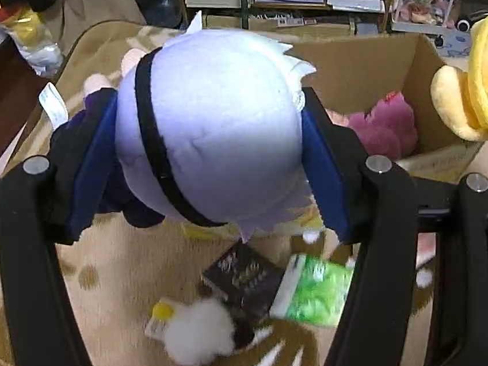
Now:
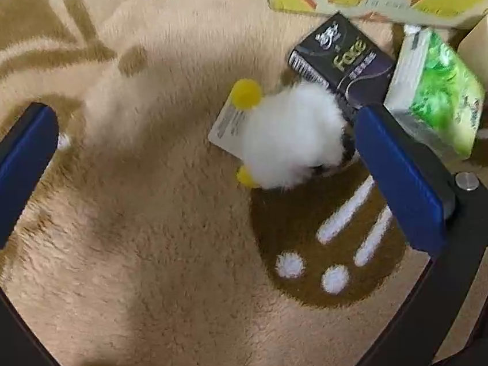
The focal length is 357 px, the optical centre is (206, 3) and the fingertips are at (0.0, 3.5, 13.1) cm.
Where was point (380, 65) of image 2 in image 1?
[270, 279]
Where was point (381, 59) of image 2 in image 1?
[272, 275]
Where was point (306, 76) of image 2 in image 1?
[212, 292]
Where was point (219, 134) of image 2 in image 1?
[152, 331]
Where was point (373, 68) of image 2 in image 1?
[265, 282]
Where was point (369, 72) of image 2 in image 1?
[261, 286]
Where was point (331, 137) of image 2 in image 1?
[223, 340]
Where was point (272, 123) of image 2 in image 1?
[182, 332]
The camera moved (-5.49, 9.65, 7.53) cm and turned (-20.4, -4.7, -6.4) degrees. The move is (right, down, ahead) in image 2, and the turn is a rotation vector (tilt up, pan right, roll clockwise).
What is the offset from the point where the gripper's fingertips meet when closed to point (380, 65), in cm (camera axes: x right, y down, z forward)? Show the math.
In image 1: (270, 279)
Lens distortion: too large to triangulate
Depth by eye ≈ 19.5 cm
Right of the camera ≈ 10.5 cm
Down from the camera ≈ 3.7 cm
From the fingertips = (right, down, depth) - fingertips = (10.5, 3.7, 19.5) - (0.0, 3.5, 13.1) = (10.5, 0.2, 6.4) cm
Is that point where the fingertips would close? no
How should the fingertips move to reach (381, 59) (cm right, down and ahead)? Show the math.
In image 1: (272, 275)
Lens distortion: too large to triangulate
Depth by eye ≈ 19.7 cm
Right of the camera ≈ 10.7 cm
Down from the camera ≈ 3.4 cm
From the fingertips = (right, down, depth) - fingertips = (10.7, 3.4, 19.7) - (0.0, 3.5, 13.1) = (10.7, -0.1, 6.6) cm
Is that point where the fingertips would close? no
